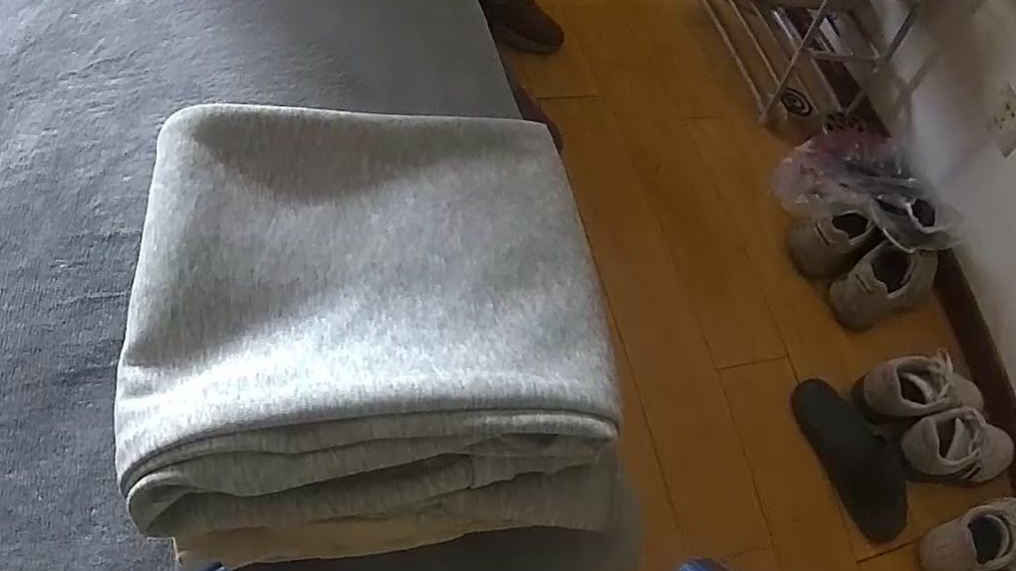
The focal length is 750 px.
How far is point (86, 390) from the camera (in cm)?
39.6
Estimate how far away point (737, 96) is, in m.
1.250
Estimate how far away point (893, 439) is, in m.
0.981
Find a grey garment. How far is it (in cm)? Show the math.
Pixel: (370, 325)
Opposite edges: (127, 329), (603, 309)
Apparent size = √((603 - 127)² + (329 - 309)²) = 476 px
Physical size ≈ 24.2 cm
Distance = focal length · physical size / apparent size = 750 · 24.2 / 476 = 38.1 cm
